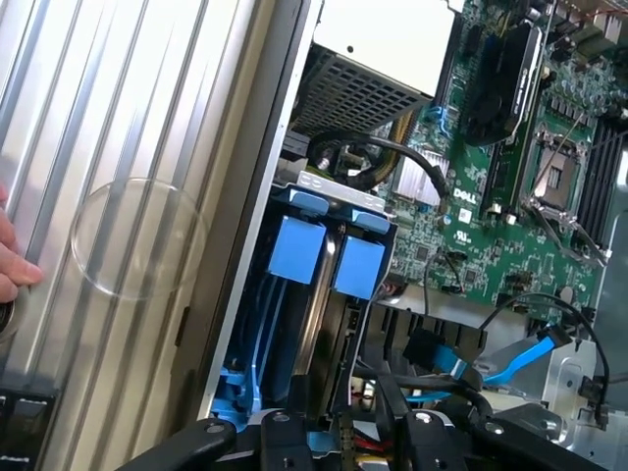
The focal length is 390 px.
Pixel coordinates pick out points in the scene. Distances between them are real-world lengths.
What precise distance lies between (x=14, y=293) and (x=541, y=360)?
387 mm

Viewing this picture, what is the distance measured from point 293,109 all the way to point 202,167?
0.15 meters

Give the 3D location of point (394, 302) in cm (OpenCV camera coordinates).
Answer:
(7.7, 5.9, 36.3)

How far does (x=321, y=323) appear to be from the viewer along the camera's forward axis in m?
0.18

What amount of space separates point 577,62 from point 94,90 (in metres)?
0.47

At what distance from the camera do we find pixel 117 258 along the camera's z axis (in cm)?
29.7

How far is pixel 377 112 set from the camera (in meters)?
0.21

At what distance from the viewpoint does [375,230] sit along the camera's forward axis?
0.18 meters

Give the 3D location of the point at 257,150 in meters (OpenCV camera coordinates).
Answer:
(-0.023, -0.037, 0.160)

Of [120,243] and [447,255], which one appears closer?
[120,243]

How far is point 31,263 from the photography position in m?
0.28

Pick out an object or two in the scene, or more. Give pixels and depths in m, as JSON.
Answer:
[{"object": "disk", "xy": [316, 324], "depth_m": 0.183}]

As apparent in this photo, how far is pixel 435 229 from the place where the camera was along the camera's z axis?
0.36 metres

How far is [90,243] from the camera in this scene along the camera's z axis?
291mm

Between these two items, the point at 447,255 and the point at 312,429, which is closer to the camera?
the point at 312,429

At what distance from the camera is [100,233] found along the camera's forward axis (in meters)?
0.29

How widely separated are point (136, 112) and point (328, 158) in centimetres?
15.6

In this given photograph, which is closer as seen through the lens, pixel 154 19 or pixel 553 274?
pixel 154 19
